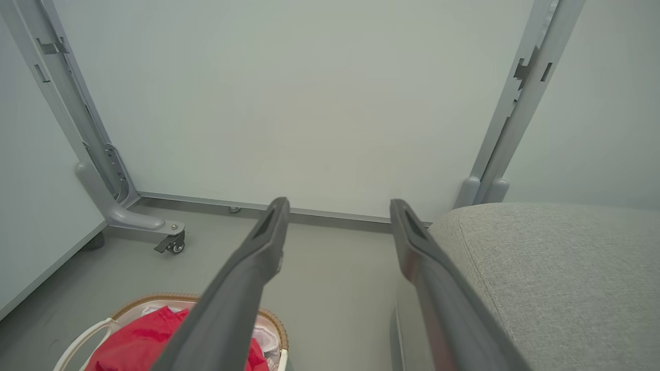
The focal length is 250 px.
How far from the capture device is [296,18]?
0.461 metres

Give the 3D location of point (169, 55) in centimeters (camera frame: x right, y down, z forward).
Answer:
(-33.9, -27.6, 52.4)

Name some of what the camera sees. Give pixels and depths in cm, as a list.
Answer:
- clothing (131, 342): 35.2 cm

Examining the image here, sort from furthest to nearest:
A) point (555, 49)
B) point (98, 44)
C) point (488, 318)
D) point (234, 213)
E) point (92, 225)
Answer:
point (234, 213) → point (92, 225) → point (98, 44) → point (555, 49) → point (488, 318)

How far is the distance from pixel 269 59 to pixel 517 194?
65.5 centimetres

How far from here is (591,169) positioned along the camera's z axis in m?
0.548

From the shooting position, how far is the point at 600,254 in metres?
0.249

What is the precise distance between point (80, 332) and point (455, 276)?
29.54 inches

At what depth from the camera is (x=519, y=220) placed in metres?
0.309

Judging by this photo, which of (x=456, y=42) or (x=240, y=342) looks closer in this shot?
(x=240, y=342)

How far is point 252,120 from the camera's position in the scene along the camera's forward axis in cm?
58.7

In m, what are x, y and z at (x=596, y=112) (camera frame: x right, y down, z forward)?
(0.537, -0.147, 0.482)

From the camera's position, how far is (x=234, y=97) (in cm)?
56.1

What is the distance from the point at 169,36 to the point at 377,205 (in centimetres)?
60.6

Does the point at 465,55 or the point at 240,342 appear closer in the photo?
the point at 240,342

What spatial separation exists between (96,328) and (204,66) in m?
0.504

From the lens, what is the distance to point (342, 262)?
66.4cm

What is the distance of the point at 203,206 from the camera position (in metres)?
0.832
